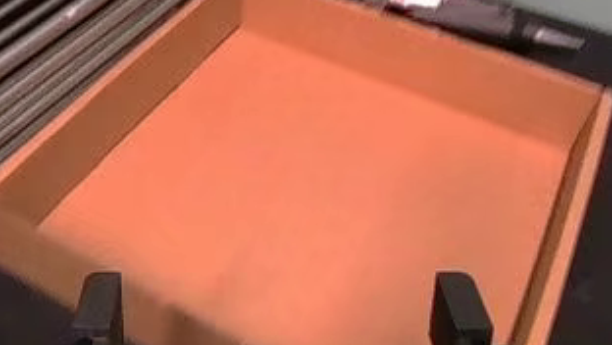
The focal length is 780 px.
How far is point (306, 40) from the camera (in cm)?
42.9
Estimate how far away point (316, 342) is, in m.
0.288
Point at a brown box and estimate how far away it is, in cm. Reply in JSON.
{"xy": [301, 151], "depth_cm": 36.9}
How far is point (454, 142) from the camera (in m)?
0.381
